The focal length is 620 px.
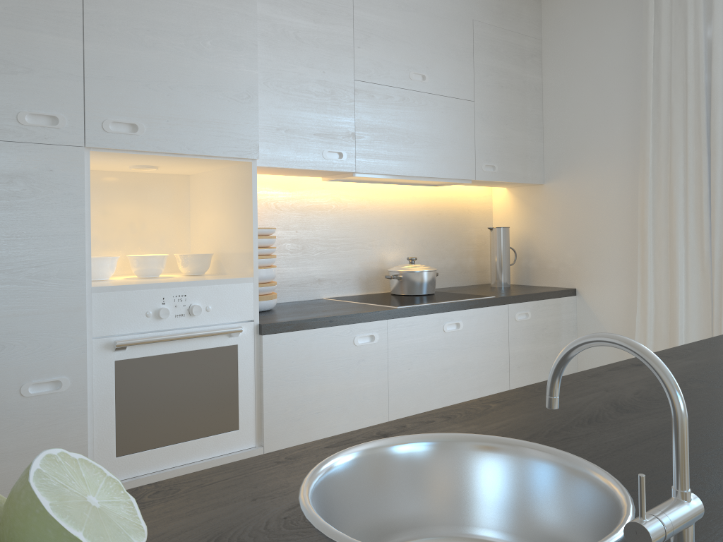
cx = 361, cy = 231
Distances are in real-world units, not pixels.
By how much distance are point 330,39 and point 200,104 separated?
2.72 ft

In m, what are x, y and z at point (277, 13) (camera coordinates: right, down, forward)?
(-0.34, -0.90, 2.56)

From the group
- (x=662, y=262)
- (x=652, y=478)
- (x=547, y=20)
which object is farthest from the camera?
(x=547, y=20)

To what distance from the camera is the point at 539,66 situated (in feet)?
12.0

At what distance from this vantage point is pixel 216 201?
2.51 meters

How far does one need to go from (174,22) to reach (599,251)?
2462mm

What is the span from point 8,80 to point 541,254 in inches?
113

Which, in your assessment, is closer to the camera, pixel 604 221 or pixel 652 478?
pixel 652 478

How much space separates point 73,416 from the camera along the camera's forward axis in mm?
1868

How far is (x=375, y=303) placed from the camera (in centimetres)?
288

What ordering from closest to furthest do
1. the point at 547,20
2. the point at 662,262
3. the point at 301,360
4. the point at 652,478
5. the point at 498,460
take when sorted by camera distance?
the point at 652,478
the point at 498,460
the point at 301,360
the point at 662,262
the point at 547,20

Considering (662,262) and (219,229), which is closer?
(219,229)

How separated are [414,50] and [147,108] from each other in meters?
1.47

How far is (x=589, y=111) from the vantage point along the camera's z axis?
11.3ft

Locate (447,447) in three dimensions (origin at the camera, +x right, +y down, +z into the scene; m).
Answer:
(0.13, 0.33, 0.97)

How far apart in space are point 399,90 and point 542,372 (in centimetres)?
165

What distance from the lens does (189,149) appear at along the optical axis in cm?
211

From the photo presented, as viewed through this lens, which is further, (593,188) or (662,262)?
(593,188)

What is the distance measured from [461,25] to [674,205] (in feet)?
4.55

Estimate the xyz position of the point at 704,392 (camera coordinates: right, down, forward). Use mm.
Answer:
(668, 314, 1218)

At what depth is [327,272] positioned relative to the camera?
3173mm

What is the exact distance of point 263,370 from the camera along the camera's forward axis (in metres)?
2.27

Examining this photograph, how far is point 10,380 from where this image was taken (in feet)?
5.80
